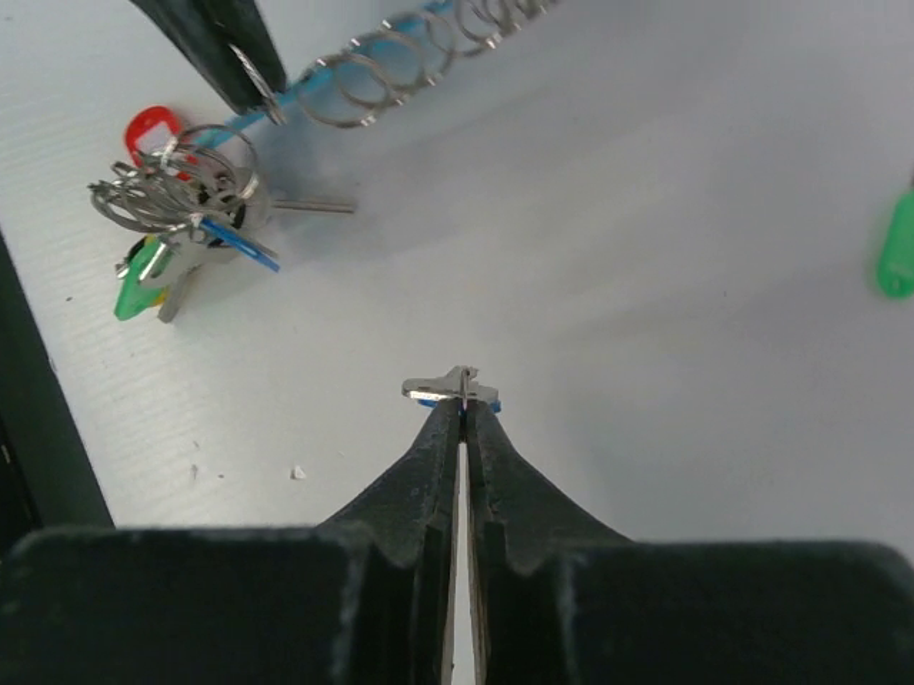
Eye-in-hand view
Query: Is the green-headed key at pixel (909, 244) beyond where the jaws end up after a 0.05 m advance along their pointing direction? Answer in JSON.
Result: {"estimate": true}
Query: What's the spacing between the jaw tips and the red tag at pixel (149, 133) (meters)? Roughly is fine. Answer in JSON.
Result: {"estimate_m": 0.18}
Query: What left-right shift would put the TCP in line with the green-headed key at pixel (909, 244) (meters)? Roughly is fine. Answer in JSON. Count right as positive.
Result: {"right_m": 0.19}
